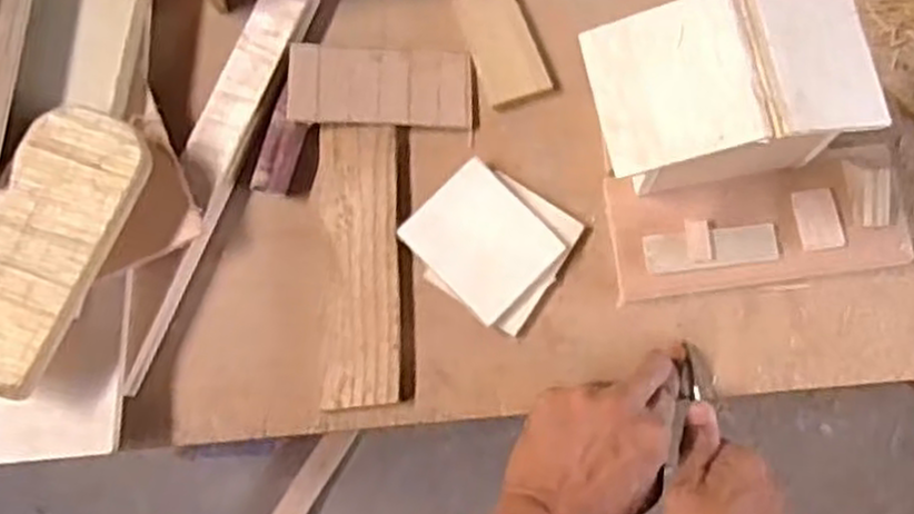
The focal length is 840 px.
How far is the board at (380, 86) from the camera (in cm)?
58.5
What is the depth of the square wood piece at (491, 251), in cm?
55.7
